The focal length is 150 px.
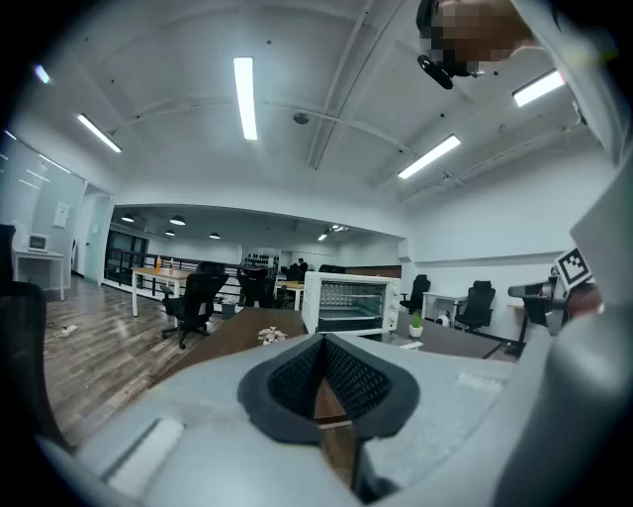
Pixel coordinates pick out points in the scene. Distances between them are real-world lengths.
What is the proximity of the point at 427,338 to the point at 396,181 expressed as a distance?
354.2 centimetres

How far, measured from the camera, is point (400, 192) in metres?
3.466

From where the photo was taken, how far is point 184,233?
12.059ft

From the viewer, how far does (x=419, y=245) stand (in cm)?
326.9

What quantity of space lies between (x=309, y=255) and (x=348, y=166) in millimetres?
2737

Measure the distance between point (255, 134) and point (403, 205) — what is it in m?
3.727

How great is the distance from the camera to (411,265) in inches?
138.93

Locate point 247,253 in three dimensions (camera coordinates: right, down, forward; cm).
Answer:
(-205.3, -1.7, 412.7)

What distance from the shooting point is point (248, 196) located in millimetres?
2662

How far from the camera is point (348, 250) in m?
4.968

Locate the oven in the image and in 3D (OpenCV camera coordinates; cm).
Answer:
(349, 305), at (17.8, 28.7, 80.5)

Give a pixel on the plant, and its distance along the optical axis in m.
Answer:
(417, 323), 0.585 m

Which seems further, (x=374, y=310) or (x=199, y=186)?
(x=199, y=186)

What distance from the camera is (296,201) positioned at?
2.917 m

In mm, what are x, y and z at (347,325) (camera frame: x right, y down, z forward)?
(126, 302, 594)

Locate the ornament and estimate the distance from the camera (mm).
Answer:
(273, 335), 428 mm

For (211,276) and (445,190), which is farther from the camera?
(445,190)

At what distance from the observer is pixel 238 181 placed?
260.3 centimetres

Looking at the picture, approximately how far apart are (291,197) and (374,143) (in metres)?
1.901

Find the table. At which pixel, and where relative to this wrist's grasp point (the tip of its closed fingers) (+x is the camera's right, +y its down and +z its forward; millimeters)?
(232, 341), offset (-310, 255, 335)

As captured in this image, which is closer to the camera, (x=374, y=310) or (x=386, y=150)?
(x=374, y=310)
